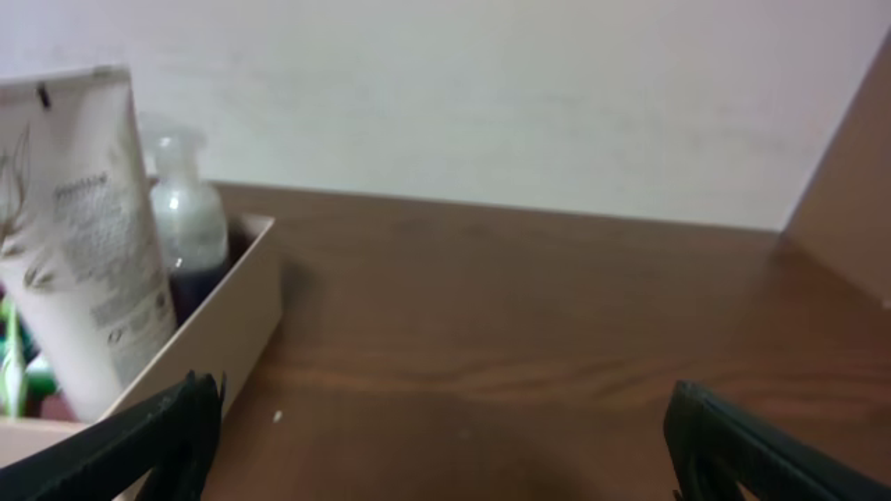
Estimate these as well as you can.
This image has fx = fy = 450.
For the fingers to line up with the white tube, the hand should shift 14.5 centimetres left.
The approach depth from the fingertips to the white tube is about 8.7 centimetres.
